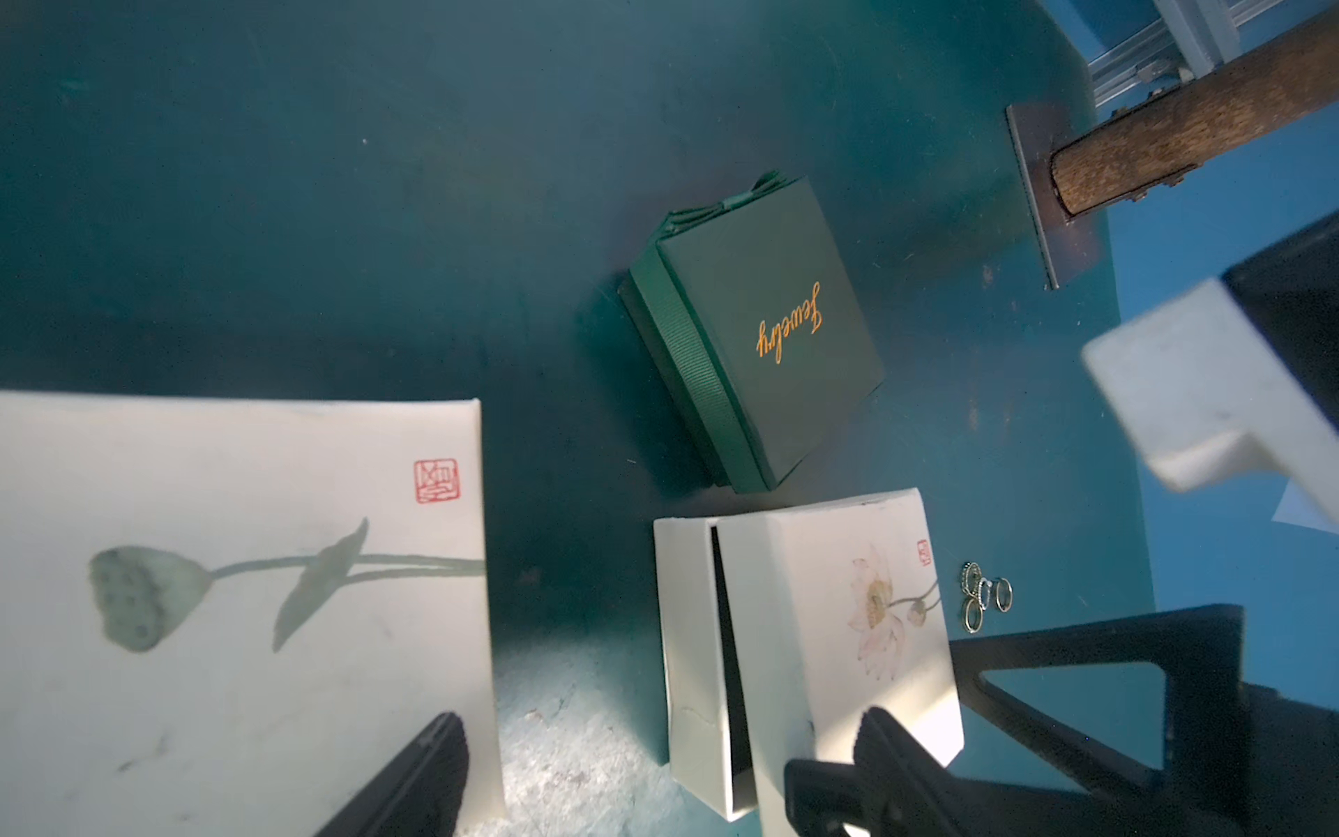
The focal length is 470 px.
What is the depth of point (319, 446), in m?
0.091
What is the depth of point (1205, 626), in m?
0.123
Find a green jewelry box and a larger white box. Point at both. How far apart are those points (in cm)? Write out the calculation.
Green jewelry box: at (736, 294), depth ~ 15.4 cm
Larger white box: at (244, 594), depth ~ 8.3 cm
Gap across the image ~ 12.1 cm
Depth gap = 15.4 - 8.3 = 7.1 cm
Total distance = sqrt(gap across the image**2 + depth gap**2) = sqrt(12.1**2 + 7.1**2) = 14.0 cm
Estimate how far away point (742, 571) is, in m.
0.134
